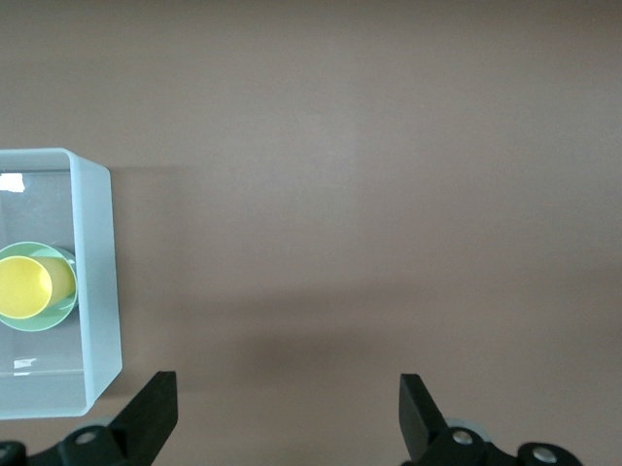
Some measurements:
**Looking at this photo, is the spot at <3, 344> or the cup @ <24, 287> farther from where the picture was taken? Return JSON.**
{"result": "spot at <3, 344>"}

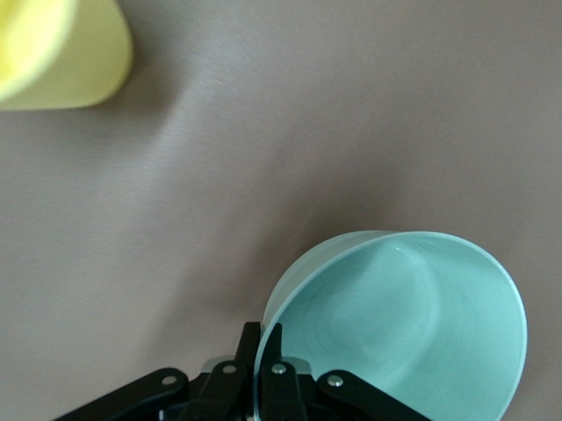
**Looking at this photo, is the pale teal-green bowl @ <412, 325> or the yellow cup @ <58, 53> farther from where the picture was taken? Return JSON.**
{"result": "pale teal-green bowl"}

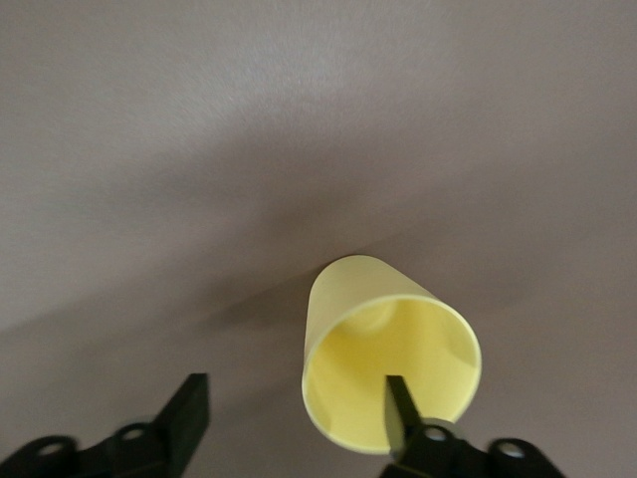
**Looking at this photo, is the spot at <464, 453> or the cup @ <383, 358> farther from where the picture was taken? Return JSON.**
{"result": "cup @ <383, 358>"}

